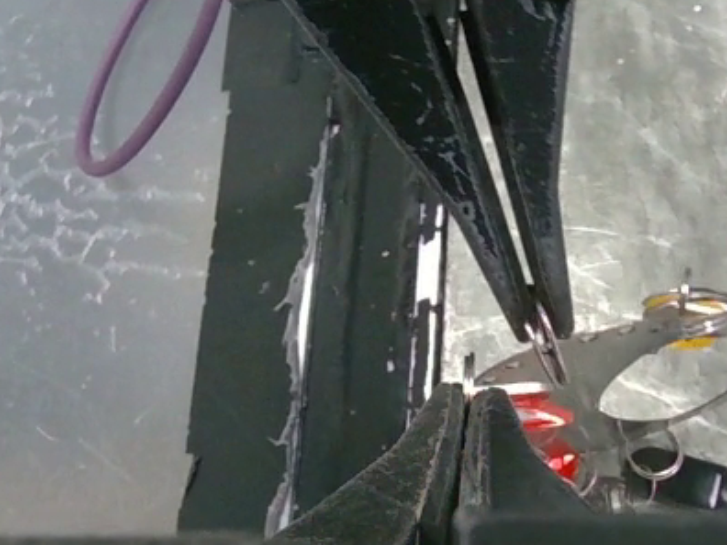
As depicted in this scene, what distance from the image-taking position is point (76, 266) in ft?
1.45

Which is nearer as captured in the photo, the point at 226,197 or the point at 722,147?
the point at 722,147

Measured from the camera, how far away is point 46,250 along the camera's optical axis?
17.79 inches

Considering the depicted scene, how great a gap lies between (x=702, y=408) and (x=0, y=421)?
339 millimetres

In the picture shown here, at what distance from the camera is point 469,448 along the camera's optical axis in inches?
4.41

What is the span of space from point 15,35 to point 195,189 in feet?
0.56

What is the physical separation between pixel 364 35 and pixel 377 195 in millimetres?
271

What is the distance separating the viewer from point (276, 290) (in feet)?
1.29

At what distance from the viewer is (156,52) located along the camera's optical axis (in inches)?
18.37

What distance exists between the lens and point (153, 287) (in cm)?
42.0

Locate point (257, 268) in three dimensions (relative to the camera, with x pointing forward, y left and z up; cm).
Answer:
(40.1, 4.9, 0.1)

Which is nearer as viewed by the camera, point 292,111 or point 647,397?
point 647,397

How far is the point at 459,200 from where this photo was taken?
0.471ft

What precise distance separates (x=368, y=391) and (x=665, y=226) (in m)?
0.15

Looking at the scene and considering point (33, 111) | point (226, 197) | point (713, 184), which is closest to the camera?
point (713, 184)

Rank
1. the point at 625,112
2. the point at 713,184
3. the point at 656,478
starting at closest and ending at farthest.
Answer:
the point at 656,478 → the point at 713,184 → the point at 625,112

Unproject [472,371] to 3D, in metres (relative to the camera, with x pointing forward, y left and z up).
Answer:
(0.351, -0.049, -0.044)

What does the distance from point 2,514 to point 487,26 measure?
380mm

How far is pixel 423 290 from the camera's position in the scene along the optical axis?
0.37 meters

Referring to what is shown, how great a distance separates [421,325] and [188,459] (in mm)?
125

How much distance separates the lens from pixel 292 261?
0.40m

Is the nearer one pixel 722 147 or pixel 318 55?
pixel 722 147

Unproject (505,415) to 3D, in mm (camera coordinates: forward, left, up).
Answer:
(121, -22, -22)
